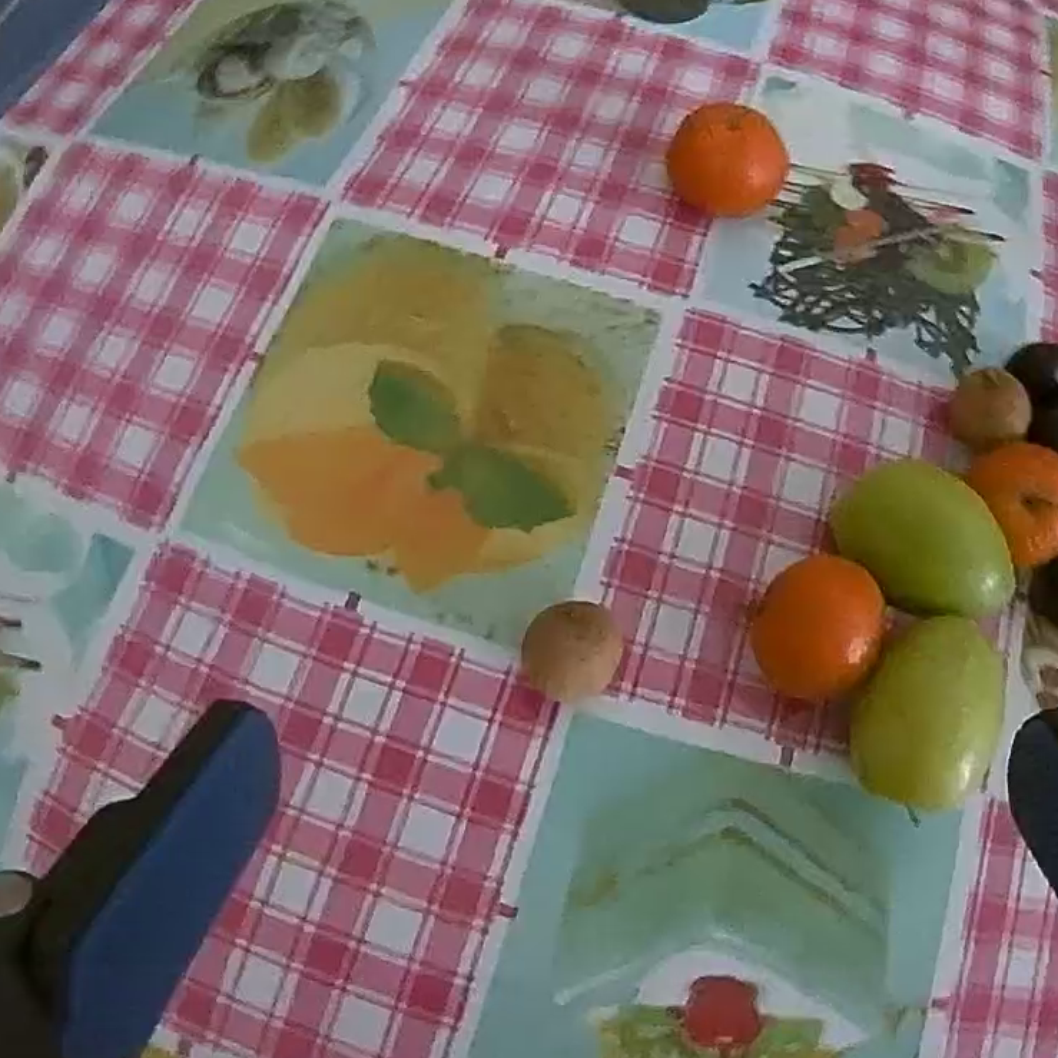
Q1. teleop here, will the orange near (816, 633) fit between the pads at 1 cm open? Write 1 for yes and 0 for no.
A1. 0

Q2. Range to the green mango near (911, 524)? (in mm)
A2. 217

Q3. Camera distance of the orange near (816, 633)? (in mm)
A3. 203

